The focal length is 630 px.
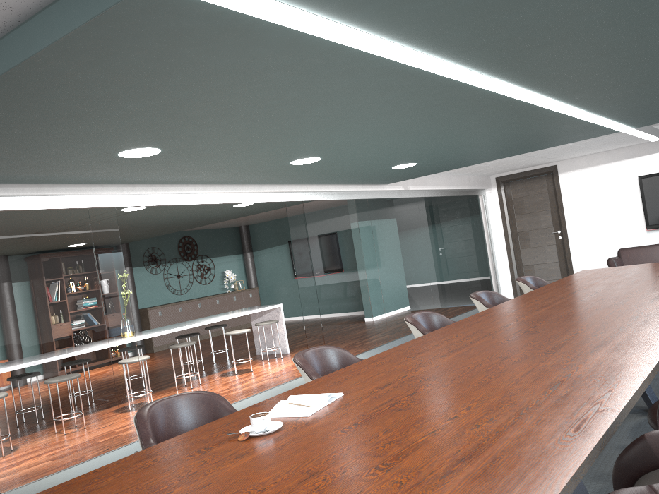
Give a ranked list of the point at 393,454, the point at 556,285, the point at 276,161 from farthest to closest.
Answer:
the point at 556,285
the point at 276,161
the point at 393,454

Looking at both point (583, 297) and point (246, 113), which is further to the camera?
point (583, 297)

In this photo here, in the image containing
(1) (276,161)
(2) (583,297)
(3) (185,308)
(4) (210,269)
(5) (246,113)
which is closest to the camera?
(5) (246,113)

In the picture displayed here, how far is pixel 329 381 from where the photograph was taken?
2.74 m

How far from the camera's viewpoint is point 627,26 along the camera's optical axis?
8.88 ft

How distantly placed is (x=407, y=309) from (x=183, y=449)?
6.31 m

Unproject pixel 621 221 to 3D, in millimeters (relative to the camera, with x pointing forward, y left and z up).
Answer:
(9546, -4450, 382)

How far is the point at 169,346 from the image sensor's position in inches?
281

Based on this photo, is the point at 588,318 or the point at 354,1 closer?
the point at 354,1

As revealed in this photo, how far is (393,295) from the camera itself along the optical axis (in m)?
7.90

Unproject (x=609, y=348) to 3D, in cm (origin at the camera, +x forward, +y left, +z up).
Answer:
(252, -113, -41)

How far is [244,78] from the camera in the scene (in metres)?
2.61

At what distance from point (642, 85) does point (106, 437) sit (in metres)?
4.39

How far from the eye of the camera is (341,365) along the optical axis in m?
3.48

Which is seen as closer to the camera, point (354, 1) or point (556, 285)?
point (354, 1)

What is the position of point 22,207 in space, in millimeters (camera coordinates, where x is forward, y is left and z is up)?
(4241, 2071, 265)

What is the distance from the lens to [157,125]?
315 centimetres

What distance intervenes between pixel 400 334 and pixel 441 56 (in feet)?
18.2

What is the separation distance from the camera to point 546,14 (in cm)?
239

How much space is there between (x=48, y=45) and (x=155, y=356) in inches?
374

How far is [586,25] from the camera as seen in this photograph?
102 inches

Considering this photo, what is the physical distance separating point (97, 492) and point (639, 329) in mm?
2353

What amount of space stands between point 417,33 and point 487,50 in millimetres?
506
